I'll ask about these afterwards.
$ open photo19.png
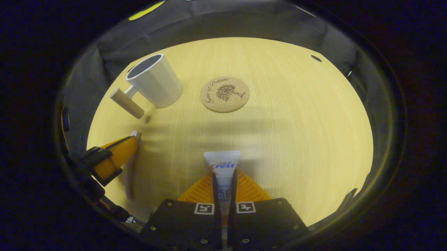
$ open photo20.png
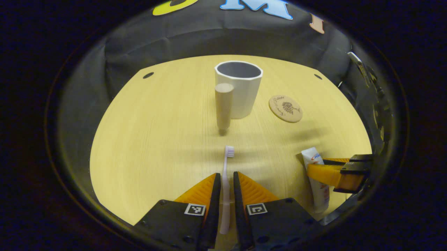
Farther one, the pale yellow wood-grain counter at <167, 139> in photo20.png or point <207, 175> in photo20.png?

the pale yellow wood-grain counter at <167, 139> in photo20.png

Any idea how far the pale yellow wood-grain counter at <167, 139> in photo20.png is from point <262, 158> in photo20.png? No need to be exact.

7 inches

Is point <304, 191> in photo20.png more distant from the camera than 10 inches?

no

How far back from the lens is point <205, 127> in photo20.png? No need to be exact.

9 inches

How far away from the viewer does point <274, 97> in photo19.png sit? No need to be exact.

6 inches

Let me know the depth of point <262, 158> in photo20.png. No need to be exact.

7 inches

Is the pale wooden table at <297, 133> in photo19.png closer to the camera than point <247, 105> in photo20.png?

yes

